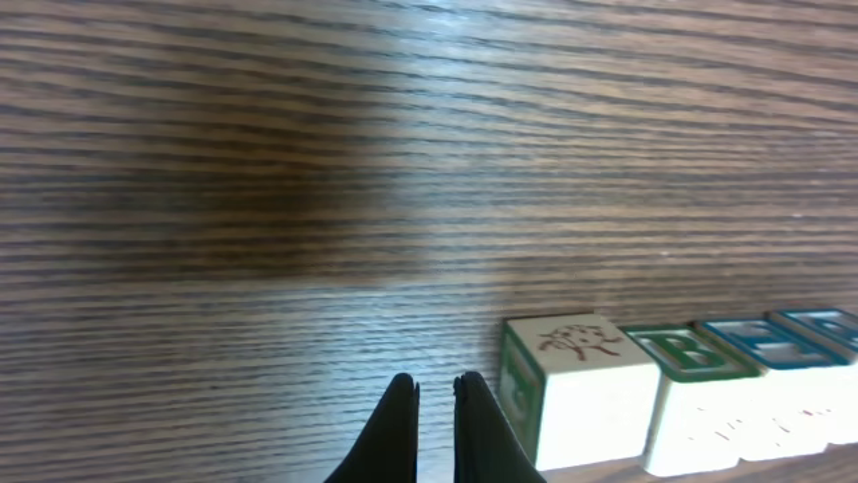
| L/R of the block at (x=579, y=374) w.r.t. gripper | right |
